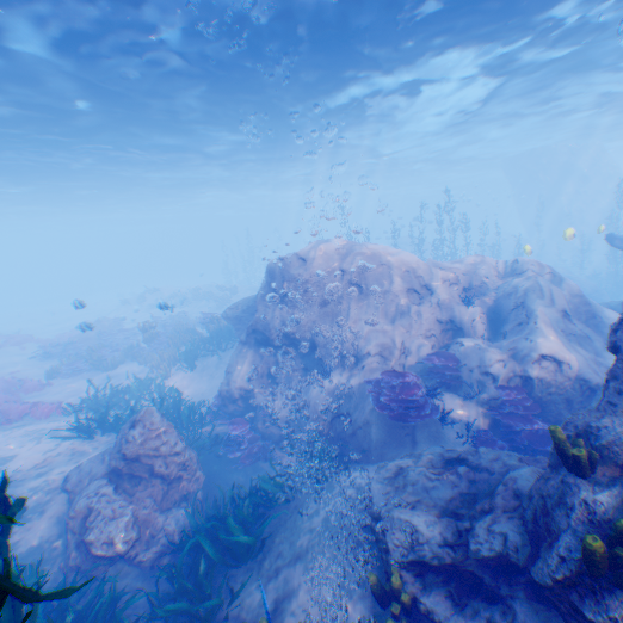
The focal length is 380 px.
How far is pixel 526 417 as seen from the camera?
8887 mm

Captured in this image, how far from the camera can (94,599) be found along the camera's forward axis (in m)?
7.47

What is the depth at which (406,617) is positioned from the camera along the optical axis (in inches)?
209

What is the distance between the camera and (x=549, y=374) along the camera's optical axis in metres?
9.04

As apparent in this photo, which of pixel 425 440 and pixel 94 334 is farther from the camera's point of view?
pixel 94 334

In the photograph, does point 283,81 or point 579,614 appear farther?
point 283,81

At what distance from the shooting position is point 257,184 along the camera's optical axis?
149 ft

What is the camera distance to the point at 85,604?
7218 mm

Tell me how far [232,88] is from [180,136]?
25.8 ft

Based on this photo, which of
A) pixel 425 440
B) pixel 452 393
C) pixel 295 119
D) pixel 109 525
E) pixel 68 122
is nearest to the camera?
pixel 109 525

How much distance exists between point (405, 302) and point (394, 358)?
1.93 metres

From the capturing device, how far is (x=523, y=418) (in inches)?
347

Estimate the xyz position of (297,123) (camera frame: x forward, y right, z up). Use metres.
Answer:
(22.81, -0.77, 11.55)

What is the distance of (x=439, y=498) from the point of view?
605 cm

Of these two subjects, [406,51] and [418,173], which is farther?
[418,173]

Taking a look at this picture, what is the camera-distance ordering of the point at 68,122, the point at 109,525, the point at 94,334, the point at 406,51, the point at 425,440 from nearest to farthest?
the point at 109,525, the point at 425,440, the point at 406,51, the point at 68,122, the point at 94,334

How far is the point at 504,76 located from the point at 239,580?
22863 millimetres

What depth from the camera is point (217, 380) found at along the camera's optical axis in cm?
1777

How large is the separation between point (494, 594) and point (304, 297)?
360 inches

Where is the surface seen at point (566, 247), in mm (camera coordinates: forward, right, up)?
(39663, 28108, 7075)

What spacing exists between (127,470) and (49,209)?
164 ft

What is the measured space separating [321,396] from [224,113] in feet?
53.8

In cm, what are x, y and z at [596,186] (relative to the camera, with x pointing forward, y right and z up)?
(3929, 3160, 1386)
